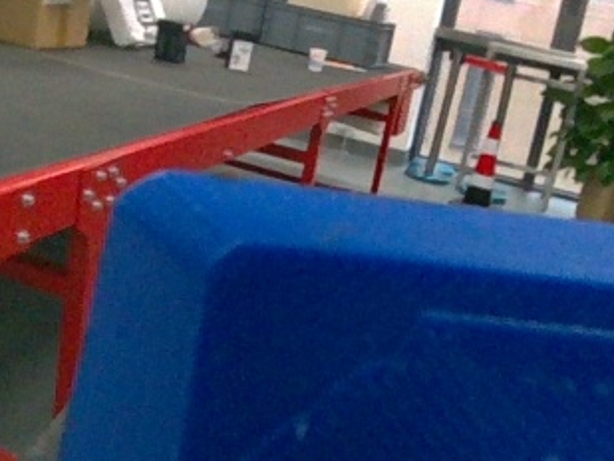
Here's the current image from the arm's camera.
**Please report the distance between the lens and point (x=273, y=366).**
0.072 m

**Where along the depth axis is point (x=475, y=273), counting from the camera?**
0.073 m

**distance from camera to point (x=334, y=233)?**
0.074 m

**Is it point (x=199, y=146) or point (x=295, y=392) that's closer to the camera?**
point (x=295, y=392)

